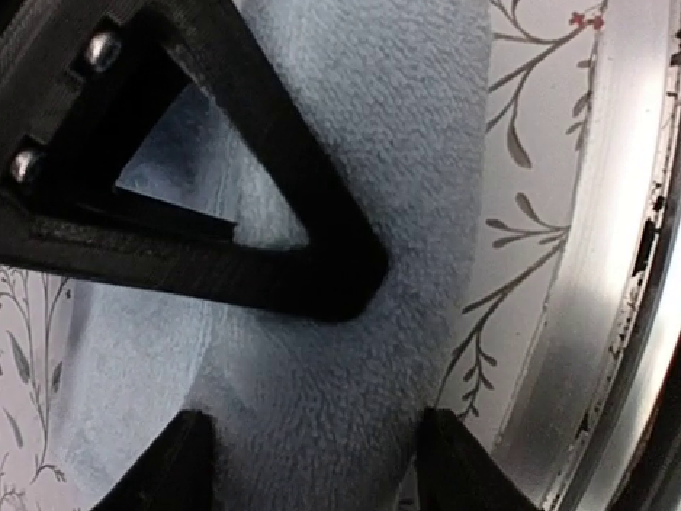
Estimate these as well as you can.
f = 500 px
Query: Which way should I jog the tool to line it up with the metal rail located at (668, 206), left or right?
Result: right
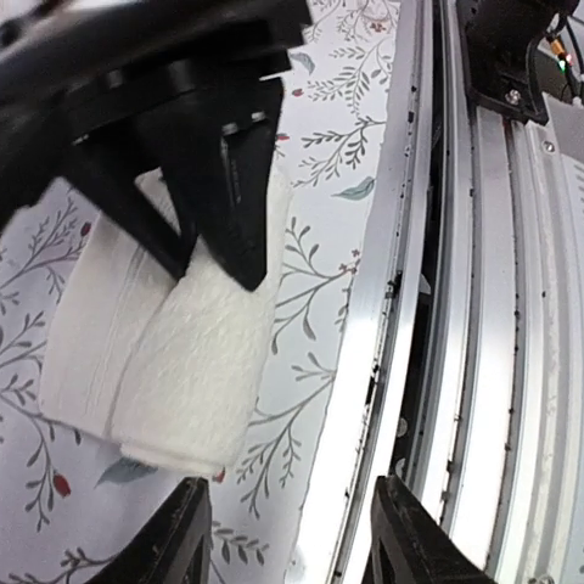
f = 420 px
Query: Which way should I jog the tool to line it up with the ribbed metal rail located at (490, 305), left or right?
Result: right
